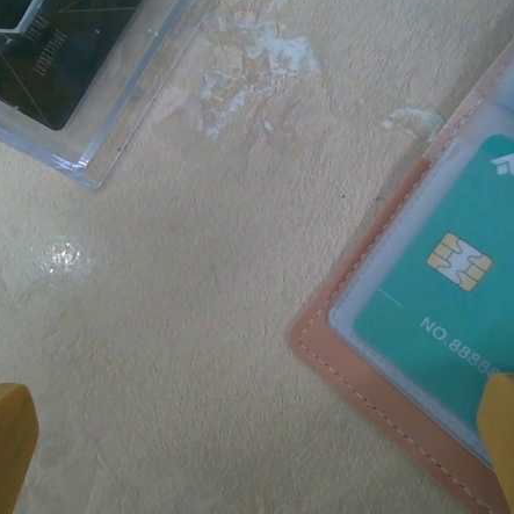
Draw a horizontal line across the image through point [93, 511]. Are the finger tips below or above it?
In the image, the finger tips are above point [93, 511].

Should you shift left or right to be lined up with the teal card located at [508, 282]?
Going by the photo, right.

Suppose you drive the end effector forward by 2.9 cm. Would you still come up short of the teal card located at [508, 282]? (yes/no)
no

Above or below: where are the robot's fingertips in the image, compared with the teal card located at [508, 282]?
The robot's fingertips appear below the teal card located at [508, 282] in the image.

